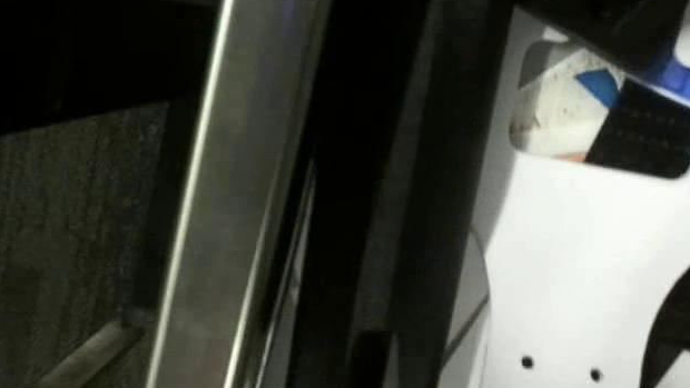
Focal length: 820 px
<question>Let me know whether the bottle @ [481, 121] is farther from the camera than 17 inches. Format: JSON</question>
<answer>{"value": null}</answer>
<question>What depth would a depth sensor at the camera report for the white cut-out plate @ [594, 264] in inches? Format: JSON</question>
<answer>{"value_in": 8.3}</answer>
